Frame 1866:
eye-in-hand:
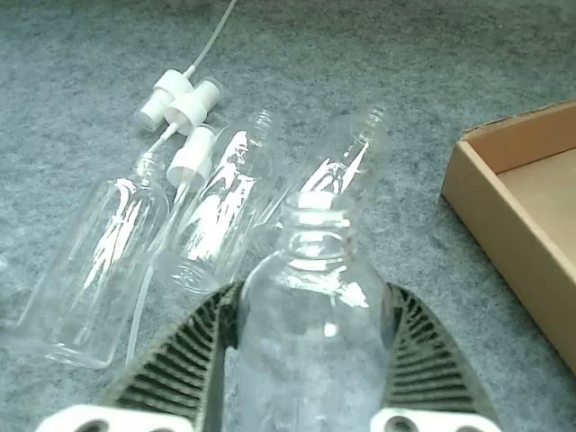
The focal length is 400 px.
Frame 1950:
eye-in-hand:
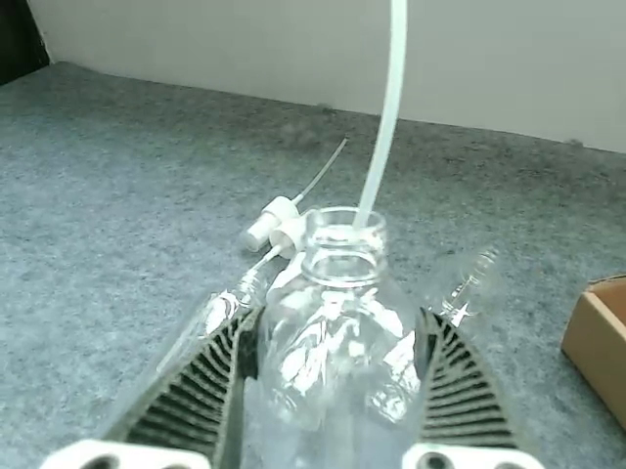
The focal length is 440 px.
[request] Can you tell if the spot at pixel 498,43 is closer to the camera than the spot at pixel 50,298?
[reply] No.
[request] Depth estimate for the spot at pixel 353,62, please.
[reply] 44.3 cm.
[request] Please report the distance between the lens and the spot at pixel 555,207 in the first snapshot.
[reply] 22.3 cm.
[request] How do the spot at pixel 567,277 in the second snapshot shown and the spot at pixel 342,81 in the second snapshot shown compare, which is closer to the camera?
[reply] The spot at pixel 567,277 in the second snapshot shown.
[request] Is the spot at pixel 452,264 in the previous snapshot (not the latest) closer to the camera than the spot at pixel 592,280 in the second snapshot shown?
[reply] Yes.
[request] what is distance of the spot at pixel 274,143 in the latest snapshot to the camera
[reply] 42.1 cm.
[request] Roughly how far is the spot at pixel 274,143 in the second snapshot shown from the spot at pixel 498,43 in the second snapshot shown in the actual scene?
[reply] 21.4 cm.
